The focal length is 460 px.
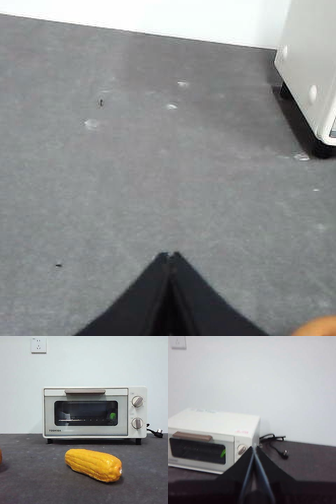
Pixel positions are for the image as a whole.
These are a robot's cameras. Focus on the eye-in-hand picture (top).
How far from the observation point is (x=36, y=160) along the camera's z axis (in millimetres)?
381

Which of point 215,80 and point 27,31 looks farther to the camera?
point 27,31

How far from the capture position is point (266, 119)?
511 mm

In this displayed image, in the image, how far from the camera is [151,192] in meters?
0.365

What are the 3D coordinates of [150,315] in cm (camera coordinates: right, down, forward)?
(-0.3, 3.0, 9.2)

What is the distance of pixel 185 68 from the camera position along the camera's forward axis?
0.619 metres

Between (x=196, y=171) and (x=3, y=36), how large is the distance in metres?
0.381

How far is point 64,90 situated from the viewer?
509 millimetres

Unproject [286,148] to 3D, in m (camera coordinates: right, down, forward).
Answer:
(0.118, -0.019, 0.457)

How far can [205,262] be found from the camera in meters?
0.305

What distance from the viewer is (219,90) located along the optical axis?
0.569 meters

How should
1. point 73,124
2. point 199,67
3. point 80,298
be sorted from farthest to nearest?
point 199,67 > point 73,124 > point 80,298

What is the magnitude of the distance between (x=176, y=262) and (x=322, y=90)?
0.343 metres

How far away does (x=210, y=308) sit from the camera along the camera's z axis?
0.309 feet

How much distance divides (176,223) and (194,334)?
0.815 ft

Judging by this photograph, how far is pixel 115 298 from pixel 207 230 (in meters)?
0.093

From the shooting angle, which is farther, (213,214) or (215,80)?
(215,80)

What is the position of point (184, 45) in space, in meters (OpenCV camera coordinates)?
(0.025, -0.188, 0.709)

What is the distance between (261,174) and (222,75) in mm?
242

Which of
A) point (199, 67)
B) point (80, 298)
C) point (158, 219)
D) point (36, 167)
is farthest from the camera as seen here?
point (199, 67)

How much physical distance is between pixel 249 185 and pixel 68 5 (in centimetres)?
47.3

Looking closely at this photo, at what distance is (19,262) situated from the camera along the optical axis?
0.930 feet

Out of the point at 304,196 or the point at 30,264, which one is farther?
the point at 304,196
